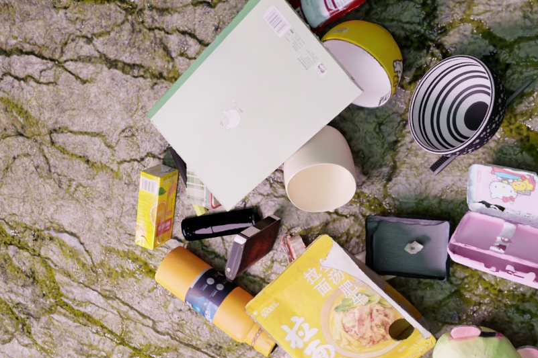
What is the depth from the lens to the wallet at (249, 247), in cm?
93.8
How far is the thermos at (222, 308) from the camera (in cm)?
103.8
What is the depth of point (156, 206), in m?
1.021
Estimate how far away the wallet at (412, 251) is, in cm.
85.1
